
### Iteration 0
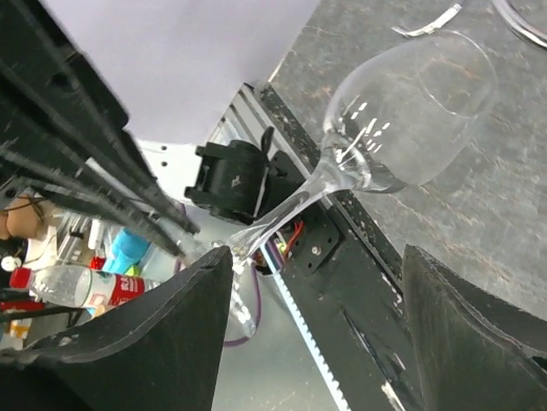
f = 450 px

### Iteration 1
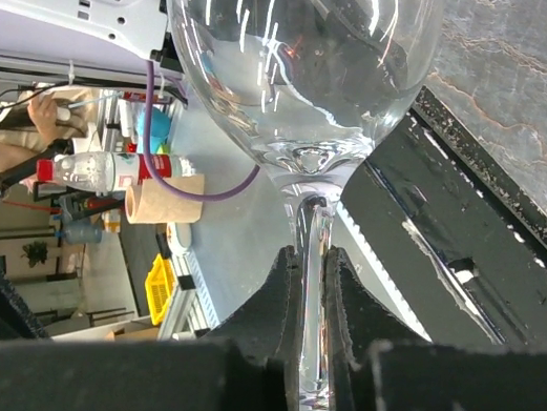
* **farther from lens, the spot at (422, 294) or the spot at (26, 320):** the spot at (422, 294)
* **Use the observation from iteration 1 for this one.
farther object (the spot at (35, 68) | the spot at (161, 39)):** the spot at (35, 68)

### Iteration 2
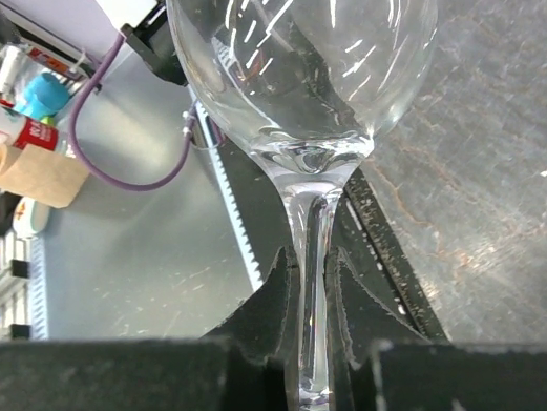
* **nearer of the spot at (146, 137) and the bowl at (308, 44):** the bowl at (308, 44)
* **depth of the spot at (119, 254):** 60.7cm
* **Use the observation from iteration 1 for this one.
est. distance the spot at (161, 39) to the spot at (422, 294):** 31.8cm
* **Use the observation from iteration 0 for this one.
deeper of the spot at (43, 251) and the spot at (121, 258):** the spot at (43, 251)

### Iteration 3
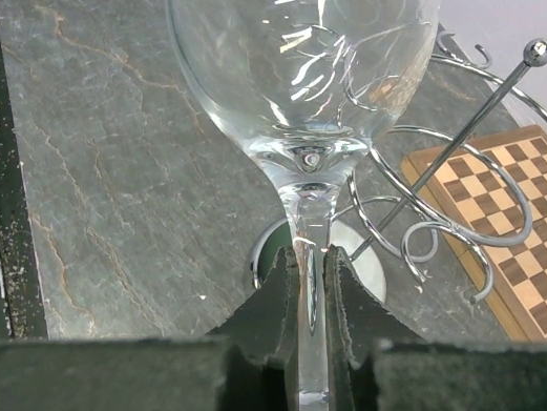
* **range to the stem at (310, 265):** 12.2cm
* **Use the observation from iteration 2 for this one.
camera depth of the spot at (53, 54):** 77.5cm
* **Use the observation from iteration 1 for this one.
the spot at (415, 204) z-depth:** 36.0cm
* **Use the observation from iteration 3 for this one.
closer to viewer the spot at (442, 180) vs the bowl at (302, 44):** the bowl at (302, 44)
